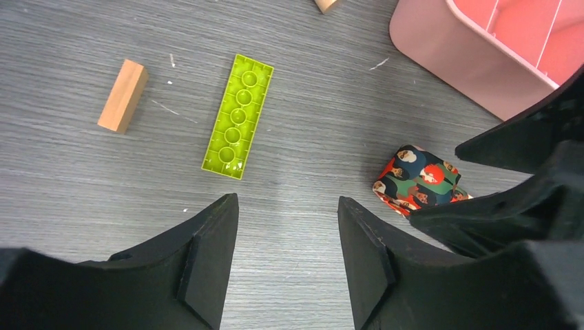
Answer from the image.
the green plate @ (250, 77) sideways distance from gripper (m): 0.030 left
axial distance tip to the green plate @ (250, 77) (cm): 12.7
